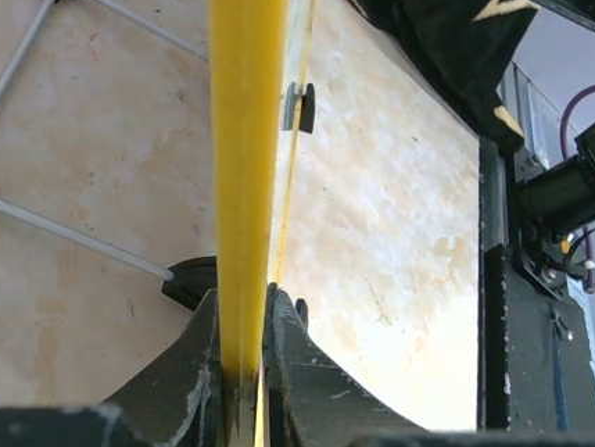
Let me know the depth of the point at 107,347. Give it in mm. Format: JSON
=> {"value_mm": 233}
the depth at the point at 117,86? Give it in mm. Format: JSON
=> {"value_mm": 305}
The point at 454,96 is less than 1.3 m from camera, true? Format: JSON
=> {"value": true}
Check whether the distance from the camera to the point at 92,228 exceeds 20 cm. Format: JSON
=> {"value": true}
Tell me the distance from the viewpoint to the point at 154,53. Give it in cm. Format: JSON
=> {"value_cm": 33.8}
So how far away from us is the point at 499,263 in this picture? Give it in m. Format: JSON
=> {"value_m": 0.502}
